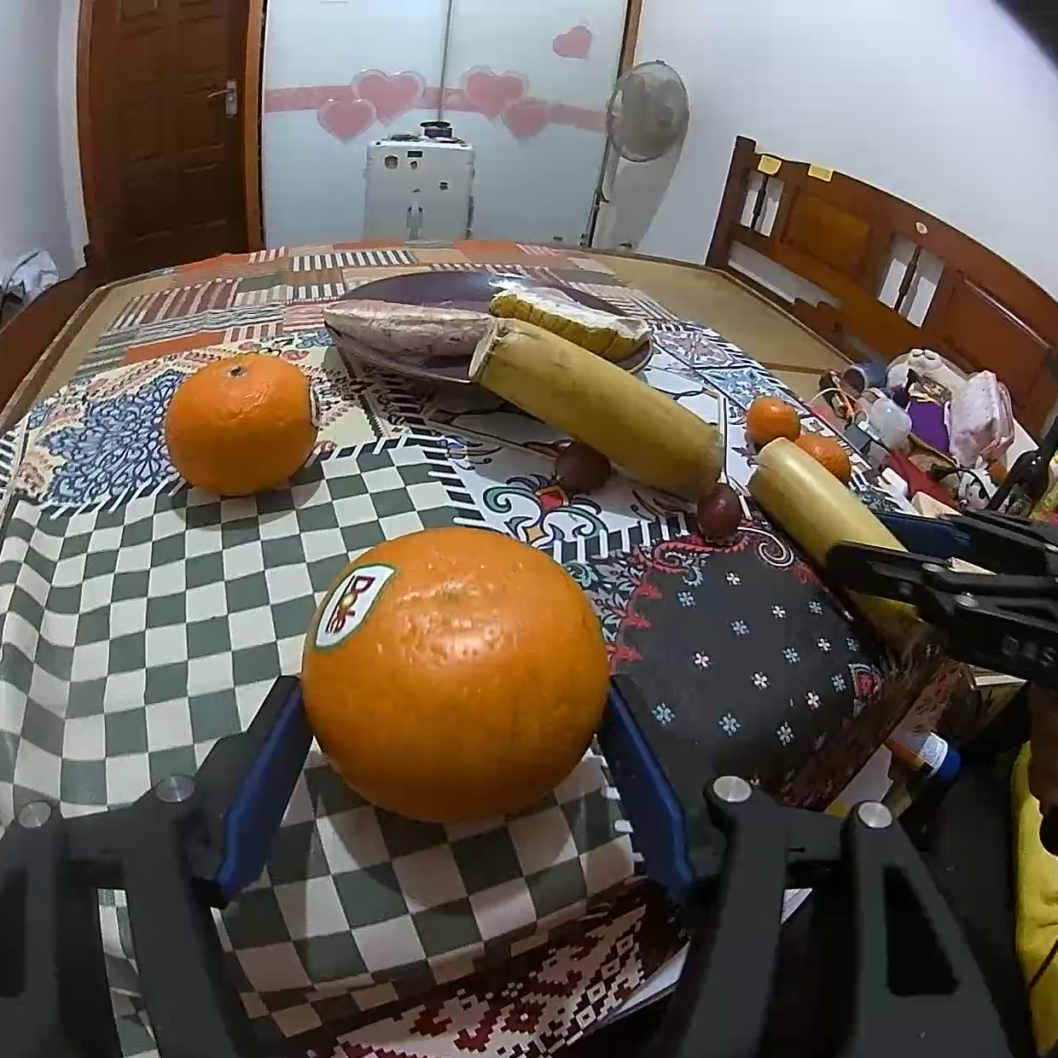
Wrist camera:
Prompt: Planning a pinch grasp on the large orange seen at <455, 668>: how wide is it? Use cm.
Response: 6

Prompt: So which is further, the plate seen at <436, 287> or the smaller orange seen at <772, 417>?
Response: plate

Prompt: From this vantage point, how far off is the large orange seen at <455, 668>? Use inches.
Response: 3

